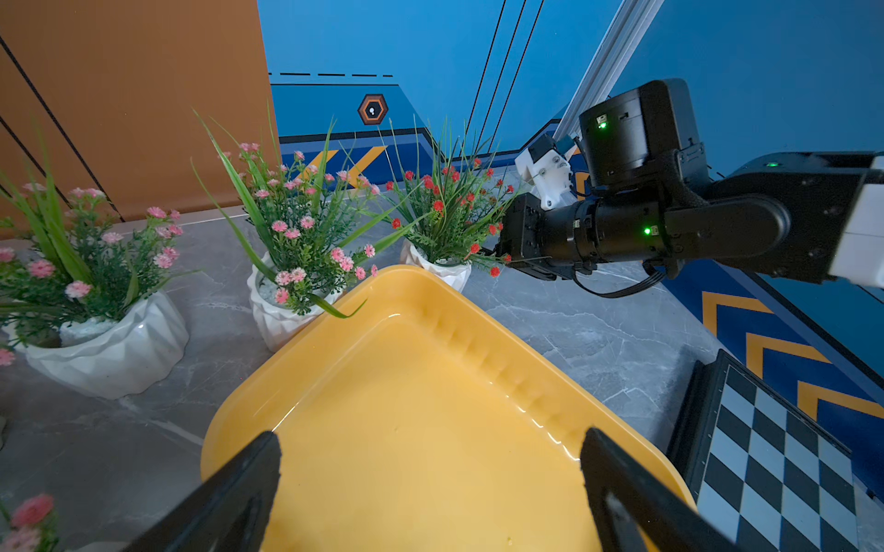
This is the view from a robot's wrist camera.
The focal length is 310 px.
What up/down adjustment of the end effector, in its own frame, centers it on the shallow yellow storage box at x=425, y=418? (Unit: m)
0.185 m down
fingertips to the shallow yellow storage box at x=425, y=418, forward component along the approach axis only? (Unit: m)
0.159 m
